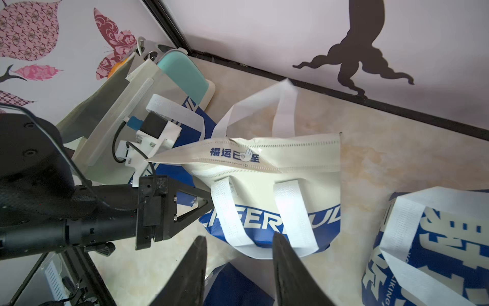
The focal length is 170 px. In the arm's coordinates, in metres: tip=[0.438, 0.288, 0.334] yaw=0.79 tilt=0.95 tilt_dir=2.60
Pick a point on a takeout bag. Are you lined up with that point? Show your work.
Takeout bag: pixel (267, 164)
Spot straight below the gripper: (286, 237)
Error right in the picture ≈ 0.009 m (as if seen from straight overhead; perspective puts the point's pixel left of the landing spot)
Error up in the picture ≈ 0.066 m
Picture right, in the arm's axes = (cos(yaw), sin(yaw)) = (cos(0.79), sin(0.79)) = (0.704, 0.710)
Picture up, in the arm's axes = (-sin(yaw), cos(yaw)) = (-0.710, 0.704)
Move = error right × picture right + error up × picture up = 0.009 × (0.704, 0.710) + 0.066 × (-0.710, 0.704) = (-0.041, 0.053) m
Goal = tip + move = (0.438, 0.288) + (-0.041, 0.053) = (0.397, 0.341) m
Length of the move = √((-0.041)² + 0.053²) = 0.067 m
Lined up (within 0.02 m)? 0.067 ≥ 0.02, so no
